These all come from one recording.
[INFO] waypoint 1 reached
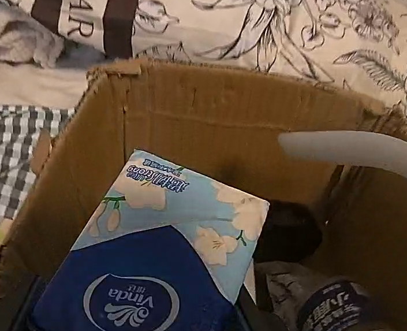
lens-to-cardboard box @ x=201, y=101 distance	25.3 cm
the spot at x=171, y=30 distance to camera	39.6 cm
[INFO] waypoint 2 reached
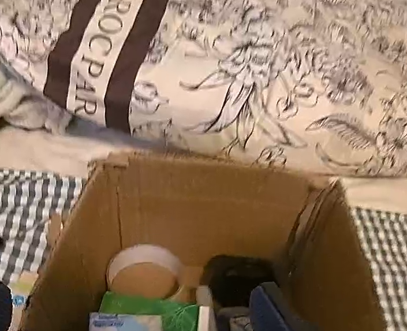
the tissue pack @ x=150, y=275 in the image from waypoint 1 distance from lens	9.4 cm
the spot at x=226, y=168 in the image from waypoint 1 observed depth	29.4 cm
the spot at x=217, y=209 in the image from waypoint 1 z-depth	11.1 cm
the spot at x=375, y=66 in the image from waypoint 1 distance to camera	45.3 cm
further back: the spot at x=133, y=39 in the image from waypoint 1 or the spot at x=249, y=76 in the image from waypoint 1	the spot at x=133, y=39 in the image from waypoint 1
